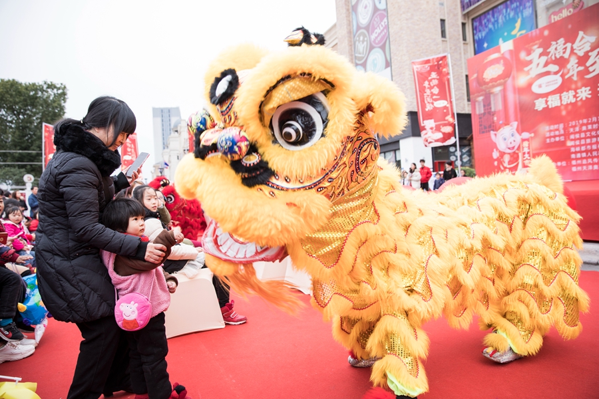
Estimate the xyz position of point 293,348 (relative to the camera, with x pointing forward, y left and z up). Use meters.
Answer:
(2.34, 0.04, -0.94)

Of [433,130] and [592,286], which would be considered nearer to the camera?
[592,286]

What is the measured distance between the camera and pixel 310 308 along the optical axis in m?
3.15

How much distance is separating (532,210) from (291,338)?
1647 millimetres

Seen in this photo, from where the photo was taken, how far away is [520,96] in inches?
195

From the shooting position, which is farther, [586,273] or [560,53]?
[560,53]

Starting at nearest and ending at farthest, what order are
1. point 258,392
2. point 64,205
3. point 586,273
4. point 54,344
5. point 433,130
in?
1. point 64,205
2. point 258,392
3. point 54,344
4. point 586,273
5. point 433,130

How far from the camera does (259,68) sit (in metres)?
1.09

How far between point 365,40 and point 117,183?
16259 mm

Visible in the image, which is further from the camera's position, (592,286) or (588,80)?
(588,80)

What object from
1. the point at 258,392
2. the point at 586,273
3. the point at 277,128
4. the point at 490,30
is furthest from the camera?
the point at 490,30

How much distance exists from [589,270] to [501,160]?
2.56m

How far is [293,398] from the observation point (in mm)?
1747

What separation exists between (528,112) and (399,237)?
452 centimetres

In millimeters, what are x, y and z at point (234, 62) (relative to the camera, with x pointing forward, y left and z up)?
(1292, 226, 478)

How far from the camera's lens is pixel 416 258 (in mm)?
1415

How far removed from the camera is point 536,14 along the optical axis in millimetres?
11422

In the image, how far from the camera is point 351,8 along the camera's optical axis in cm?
1675

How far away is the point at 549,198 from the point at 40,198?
90.8 inches

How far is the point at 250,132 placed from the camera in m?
1.14

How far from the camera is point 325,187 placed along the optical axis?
46.9 inches

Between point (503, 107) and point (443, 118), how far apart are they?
293 cm

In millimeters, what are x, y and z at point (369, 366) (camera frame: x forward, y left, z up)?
(1974, -373, -886)
